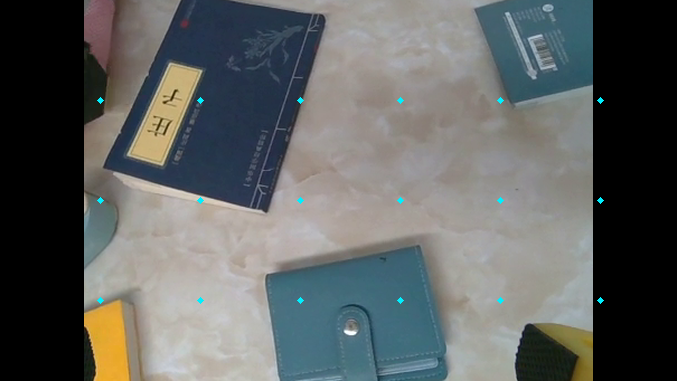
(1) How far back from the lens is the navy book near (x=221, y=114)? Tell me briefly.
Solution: Estimated at 350 millimeters.
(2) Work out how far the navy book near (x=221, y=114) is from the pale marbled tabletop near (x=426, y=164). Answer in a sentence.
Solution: That's roughly 167 millimeters.
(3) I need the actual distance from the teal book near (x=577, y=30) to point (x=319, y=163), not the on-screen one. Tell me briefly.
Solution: Roughly 210 millimeters.
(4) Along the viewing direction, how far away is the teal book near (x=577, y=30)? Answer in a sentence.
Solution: The depth is 326 millimeters.
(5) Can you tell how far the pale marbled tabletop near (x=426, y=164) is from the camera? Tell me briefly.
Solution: About 324 millimeters.
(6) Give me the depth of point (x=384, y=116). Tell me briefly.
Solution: 345 millimeters from the camera.
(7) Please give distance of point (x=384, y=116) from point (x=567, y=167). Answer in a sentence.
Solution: It's about 131 millimeters.
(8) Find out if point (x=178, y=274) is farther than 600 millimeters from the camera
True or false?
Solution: False.
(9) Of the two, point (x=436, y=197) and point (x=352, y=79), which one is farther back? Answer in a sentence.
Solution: It's point (x=352, y=79).
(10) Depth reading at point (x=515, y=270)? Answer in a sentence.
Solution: The depth is 287 millimeters.
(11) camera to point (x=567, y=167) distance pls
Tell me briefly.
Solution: Looks like 305 millimeters.
